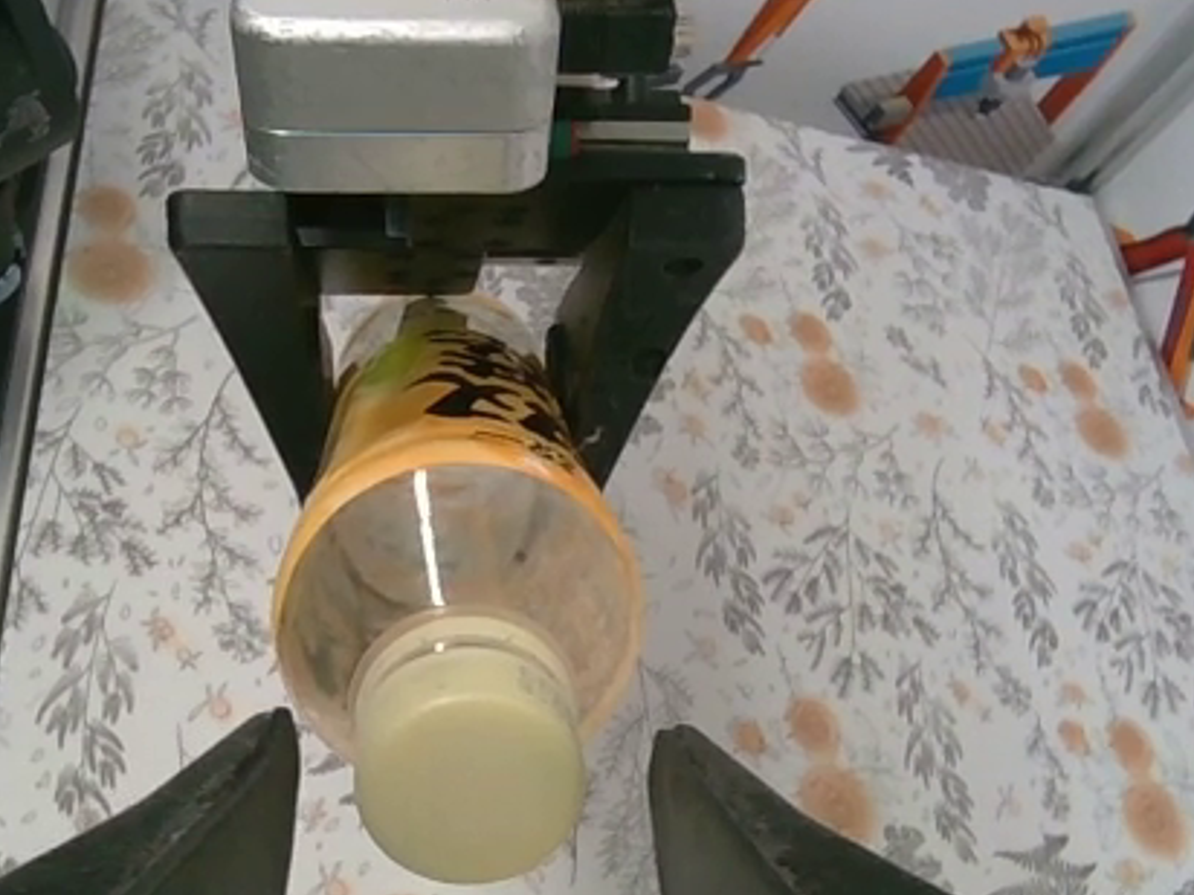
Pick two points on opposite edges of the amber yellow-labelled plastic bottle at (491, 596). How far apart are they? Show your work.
Real size ≈ 5.9 cm
Edge pixels: (290, 539), (641, 639)
Size in the image = √((641 − 290)² + (639 − 539)²) = 365 px
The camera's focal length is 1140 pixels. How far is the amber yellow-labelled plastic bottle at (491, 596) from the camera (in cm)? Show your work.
Depth = focal length × real size / size in the image = 1140 × 5.9 / 365 = 18.4 cm
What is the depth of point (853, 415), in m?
0.669
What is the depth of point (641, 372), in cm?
24.5
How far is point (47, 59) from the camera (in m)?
0.426
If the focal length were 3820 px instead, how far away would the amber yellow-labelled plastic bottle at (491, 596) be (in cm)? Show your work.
Depth = focal length × real size / size in the image = 3820 × 5.9 / 365 = 61.7 cm
